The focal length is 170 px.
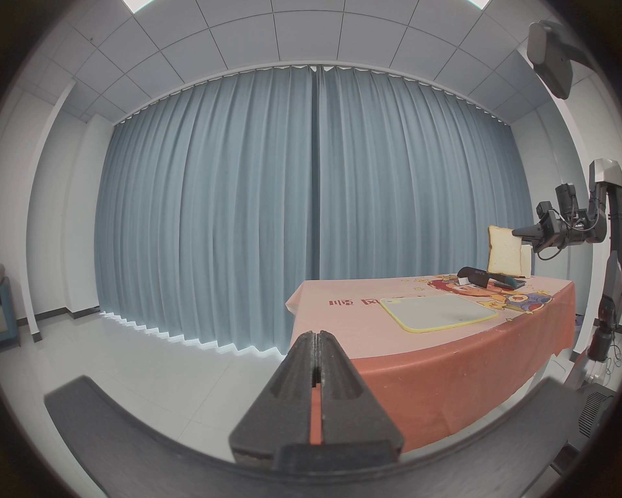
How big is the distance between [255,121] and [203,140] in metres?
0.519

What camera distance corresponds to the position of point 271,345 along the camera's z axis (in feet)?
4.322

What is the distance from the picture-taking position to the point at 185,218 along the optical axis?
1.262 meters

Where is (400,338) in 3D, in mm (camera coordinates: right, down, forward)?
(150, 151, 241)

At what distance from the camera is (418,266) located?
124.7 centimetres

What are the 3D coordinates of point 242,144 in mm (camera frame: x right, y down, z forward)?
(-584, -882, 1240)

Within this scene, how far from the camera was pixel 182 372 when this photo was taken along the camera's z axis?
2.896ft

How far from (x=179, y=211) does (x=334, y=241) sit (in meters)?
1.378

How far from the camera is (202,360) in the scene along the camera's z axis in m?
1.089

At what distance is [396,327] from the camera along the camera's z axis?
283 millimetres

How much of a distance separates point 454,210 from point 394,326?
1618 millimetres

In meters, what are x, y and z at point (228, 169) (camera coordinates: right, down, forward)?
(-0.697, -0.669, 1.262)

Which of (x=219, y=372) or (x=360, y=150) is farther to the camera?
(x=360, y=150)

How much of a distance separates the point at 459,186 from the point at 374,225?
105.2cm

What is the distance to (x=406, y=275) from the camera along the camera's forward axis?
1259 millimetres

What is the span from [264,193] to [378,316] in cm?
120.2

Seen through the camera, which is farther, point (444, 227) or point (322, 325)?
point (444, 227)

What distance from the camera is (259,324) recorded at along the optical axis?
1.269 meters

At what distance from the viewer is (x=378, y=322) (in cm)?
31.2

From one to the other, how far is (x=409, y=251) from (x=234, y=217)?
1.434 m

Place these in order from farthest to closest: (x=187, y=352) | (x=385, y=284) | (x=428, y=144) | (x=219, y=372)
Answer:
(x=428, y=144)
(x=187, y=352)
(x=219, y=372)
(x=385, y=284)

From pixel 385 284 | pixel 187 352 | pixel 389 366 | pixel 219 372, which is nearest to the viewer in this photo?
pixel 389 366
